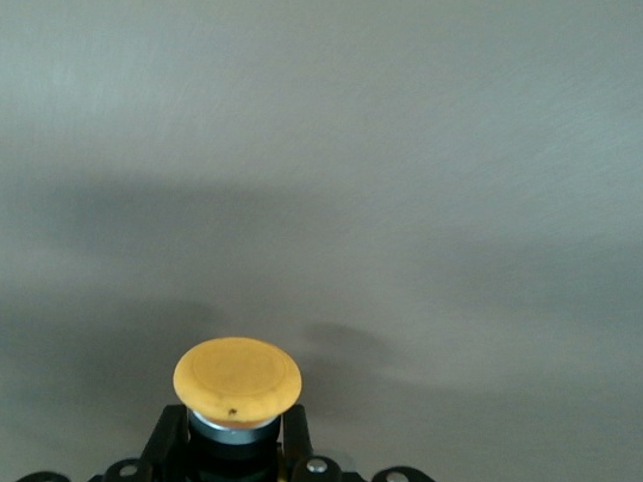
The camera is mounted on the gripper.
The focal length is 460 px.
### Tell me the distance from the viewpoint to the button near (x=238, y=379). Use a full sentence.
The button near (x=238, y=379) sits 14.0 cm from the camera.

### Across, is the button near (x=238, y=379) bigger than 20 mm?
yes

